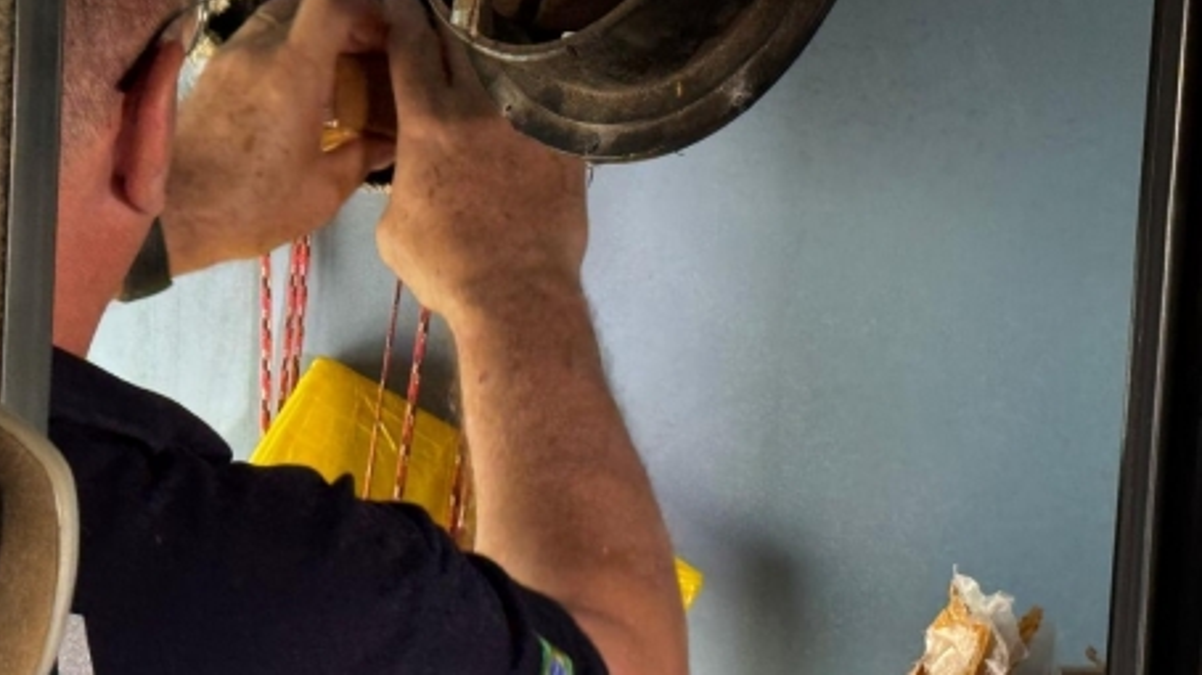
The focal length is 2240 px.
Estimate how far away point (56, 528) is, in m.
0.819
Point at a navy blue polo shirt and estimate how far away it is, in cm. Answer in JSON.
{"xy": [268, 557], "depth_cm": 108.4}
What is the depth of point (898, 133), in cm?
138.8
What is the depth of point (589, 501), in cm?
127.3
